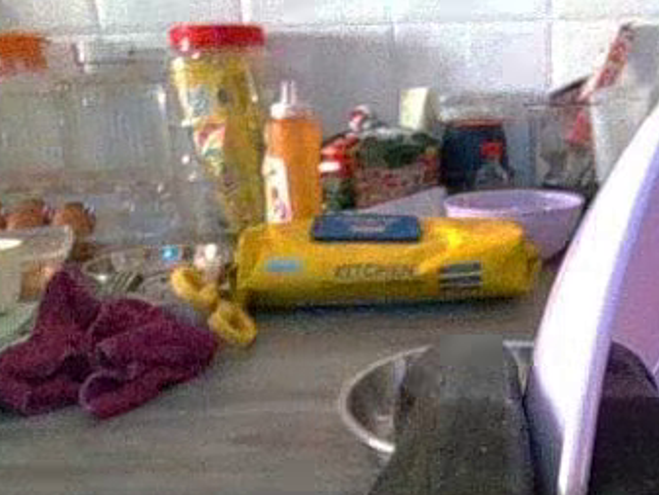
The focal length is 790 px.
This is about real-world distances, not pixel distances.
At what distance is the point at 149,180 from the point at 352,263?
41.1 centimetres

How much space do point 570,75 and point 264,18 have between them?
36.0 centimetres

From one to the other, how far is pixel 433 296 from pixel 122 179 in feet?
1.604

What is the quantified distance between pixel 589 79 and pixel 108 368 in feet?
1.947

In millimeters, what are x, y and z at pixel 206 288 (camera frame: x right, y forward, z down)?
(-86, 583, 30)

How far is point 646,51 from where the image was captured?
0.846m

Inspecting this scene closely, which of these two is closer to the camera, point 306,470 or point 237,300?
point 306,470

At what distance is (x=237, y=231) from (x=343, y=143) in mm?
176

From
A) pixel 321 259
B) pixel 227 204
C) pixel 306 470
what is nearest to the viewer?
pixel 306 470

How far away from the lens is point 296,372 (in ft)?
1.687

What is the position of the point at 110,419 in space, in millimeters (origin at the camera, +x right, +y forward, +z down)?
(-123, 465, 99)

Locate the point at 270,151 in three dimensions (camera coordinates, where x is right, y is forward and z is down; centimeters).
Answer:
(-5.3, 78.1, -8.9)

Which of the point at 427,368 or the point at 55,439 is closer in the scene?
the point at 427,368

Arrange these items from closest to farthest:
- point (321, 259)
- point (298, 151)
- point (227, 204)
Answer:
point (321, 259) < point (298, 151) < point (227, 204)

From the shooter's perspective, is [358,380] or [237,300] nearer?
[358,380]

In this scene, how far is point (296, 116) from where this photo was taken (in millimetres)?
769

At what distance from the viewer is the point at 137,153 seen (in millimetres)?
982

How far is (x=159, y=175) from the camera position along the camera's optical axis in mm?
953

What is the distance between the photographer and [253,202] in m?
0.919

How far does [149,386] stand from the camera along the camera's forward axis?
0.488 m

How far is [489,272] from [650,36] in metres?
0.421

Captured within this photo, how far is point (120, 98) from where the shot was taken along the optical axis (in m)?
0.975

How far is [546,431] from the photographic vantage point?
68 millimetres
